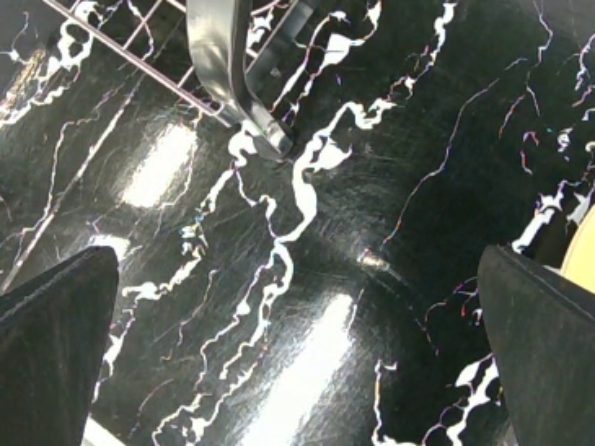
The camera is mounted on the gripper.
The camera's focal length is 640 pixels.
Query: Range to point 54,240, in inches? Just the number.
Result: 15.0
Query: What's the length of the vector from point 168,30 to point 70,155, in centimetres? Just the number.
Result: 9.5
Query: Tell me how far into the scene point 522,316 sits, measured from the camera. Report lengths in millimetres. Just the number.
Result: 121
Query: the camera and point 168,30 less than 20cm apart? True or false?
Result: False.
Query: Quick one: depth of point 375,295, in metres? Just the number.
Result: 0.352
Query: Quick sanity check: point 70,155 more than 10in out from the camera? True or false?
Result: True.
